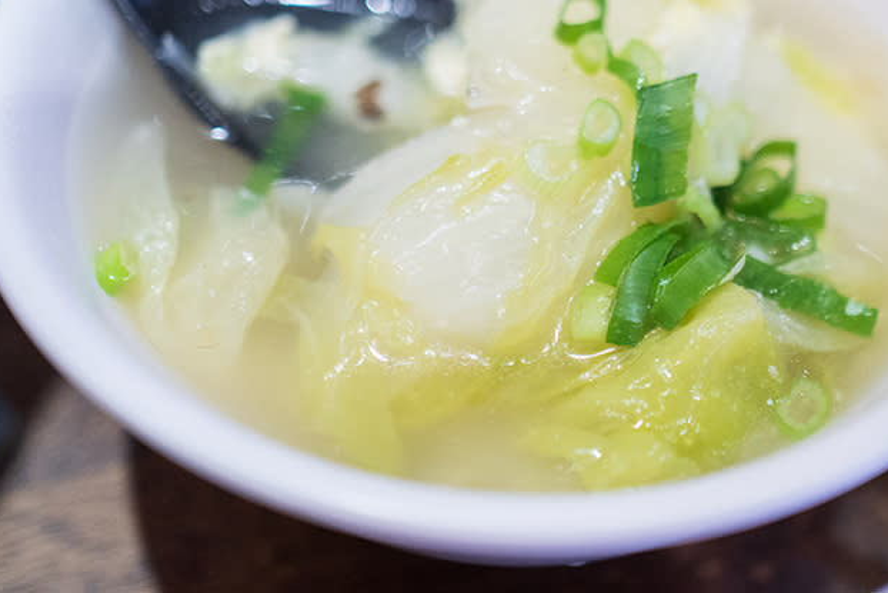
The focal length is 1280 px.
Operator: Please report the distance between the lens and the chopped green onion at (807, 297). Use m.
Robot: 0.156 metres
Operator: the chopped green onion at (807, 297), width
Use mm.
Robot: 4 millimetres
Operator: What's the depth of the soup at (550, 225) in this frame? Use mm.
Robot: 155 millimetres
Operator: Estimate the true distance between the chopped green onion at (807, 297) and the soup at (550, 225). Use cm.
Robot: 3.3 centimetres
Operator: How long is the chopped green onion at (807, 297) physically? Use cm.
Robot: 1.8 centimetres
